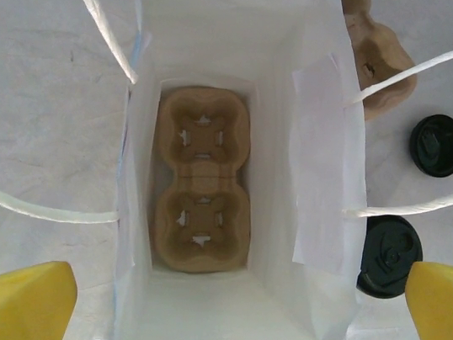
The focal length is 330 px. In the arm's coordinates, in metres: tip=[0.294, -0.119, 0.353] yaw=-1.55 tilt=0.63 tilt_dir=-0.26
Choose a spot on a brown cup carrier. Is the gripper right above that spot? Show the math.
Brown cup carrier: pixel (203, 225)
Spot straight below the gripper: (186, 222)
Error right in the image: about 0.021 m
Error up in the image: about -0.003 m
Image right, in the arm's axes = (cos(yaw), sin(yaw)) = (cos(-1.55), sin(-1.55)) = (0.021, -1.000)
Image up, in the arm's axes = (-sin(yaw), cos(yaw)) = (1.000, 0.021)
Move = error right * image right + error up * image up = 0.021 * (0.021, -1.000) + (-0.003) * (1.000, 0.021) = (-0.003, -0.021) m
Target = tip + move = (0.294, -0.119) + (-0.003, -0.021) = (0.291, -0.140) m
Distance to move = sqrt((-0.003)^2 + (-0.021)^2) = 0.021 m
Lined up (within 0.02 m)? 0.021 >= 0.02, so no
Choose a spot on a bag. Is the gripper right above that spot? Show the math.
Bag: pixel (255, 35)
Spot straight below the gripper: (186, 222)
Error right in the image: about 0.040 m
Error up in the image: about 0.150 m
Image right, in the arm's axes = (cos(yaw), sin(yaw)) = (cos(-1.55), sin(-1.55)) = (0.021, -1.000)
Image up, in the arm's axes = (-sin(yaw), cos(yaw)) = (1.000, 0.021)
Move = error right * image right + error up * image up = 0.040 * (0.021, -1.000) + 0.150 * (1.000, 0.021) = (0.151, -0.037) m
Target = tip + move = (0.294, -0.119) + (0.151, -0.037) = (0.445, -0.156) m
Distance to move = sqrt(0.151^2 + (-0.037)^2) = 0.155 m
Lined up (within 0.02 m)? 0.155 >= 0.02, so no
